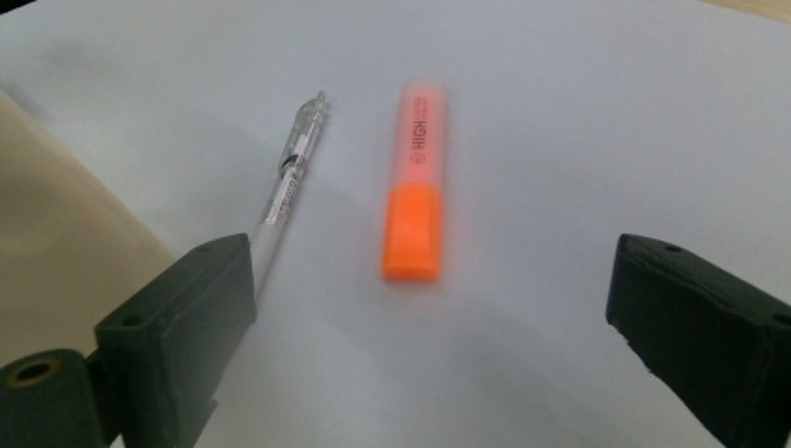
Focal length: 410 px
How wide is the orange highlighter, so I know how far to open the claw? 22 millimetres
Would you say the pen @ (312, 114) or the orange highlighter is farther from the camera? the pen
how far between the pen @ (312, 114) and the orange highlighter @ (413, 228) 98 millimetres
